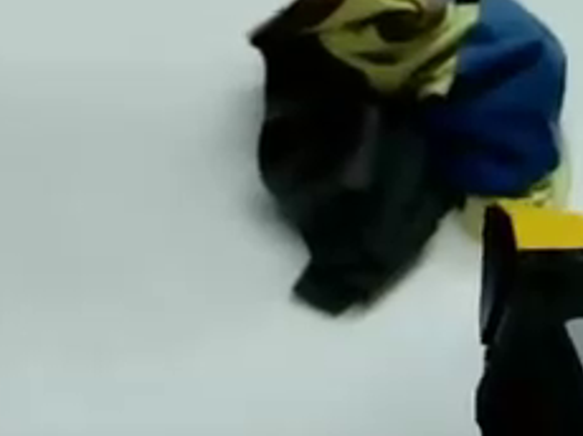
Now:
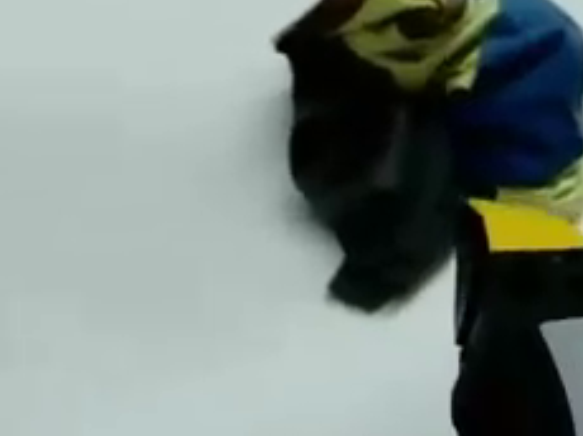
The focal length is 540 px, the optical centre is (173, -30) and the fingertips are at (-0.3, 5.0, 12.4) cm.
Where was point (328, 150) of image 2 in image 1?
[299, 147]
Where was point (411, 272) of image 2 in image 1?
[376, 277]
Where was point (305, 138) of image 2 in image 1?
[275, 135]
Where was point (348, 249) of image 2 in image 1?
[314, 250]
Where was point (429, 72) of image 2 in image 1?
[404, 76]
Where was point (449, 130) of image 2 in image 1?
[422, 135]
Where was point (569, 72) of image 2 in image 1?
[546, 84]
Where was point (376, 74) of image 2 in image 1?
[350, 75]
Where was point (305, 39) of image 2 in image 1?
[280, 35]
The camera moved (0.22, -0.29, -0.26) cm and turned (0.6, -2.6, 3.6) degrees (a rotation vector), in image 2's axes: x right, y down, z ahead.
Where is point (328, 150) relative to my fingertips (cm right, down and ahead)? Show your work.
In image 1: (299, 147)
Lens distortion: too large to triangulate
Depth ≈ 22.8 cm
Right of the camera ≈ 7.0 cm
Down from the camera ≈ 8.2 cm
From the fingertips = (right, down, depth) - fingertips = (7.0, 8.2, 22.8) - (-0.3, 5.0, 12.4) = (7.3, 3.2, 10.4) cm
Between the fingers? no
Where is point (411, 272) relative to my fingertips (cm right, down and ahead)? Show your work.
In image 1: (376, 277)
Lens distortion: too large to triangulate
Depth ≈ 18.8 cm
Right of the camera ≈ 10.2 cm
Down from the camera ≈ 12.9 cm
From the fingertips = (right, down, depth) - fingertips = (10.2, 12.9, 18.8) - (-0.3, 5.0, 12.4) = (10.5, 7.9, 6.4) cm
Between the fingers? no
